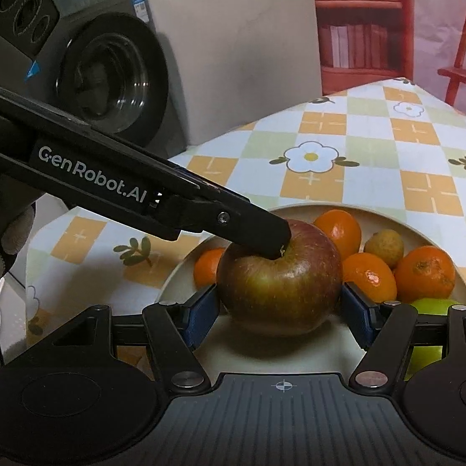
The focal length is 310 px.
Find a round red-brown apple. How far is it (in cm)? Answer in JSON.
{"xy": [288, 295], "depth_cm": 12.1}
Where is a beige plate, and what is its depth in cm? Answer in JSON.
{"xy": [330, 347], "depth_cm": 17.2}
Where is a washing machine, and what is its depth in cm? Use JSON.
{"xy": [102, 68], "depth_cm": 87.5}
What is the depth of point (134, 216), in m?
0.08
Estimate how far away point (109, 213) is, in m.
0.08
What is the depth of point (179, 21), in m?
0.93
